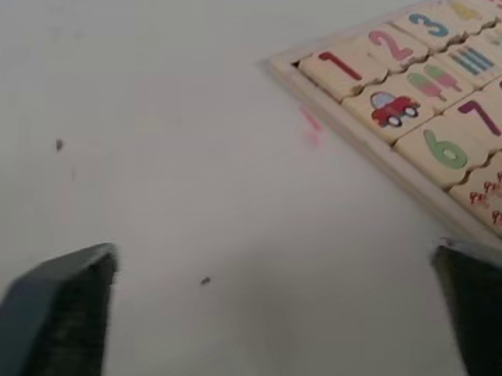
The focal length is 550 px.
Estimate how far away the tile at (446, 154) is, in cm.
21.7
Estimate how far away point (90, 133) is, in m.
0.186
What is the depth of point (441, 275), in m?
0.102
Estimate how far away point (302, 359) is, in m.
0.149
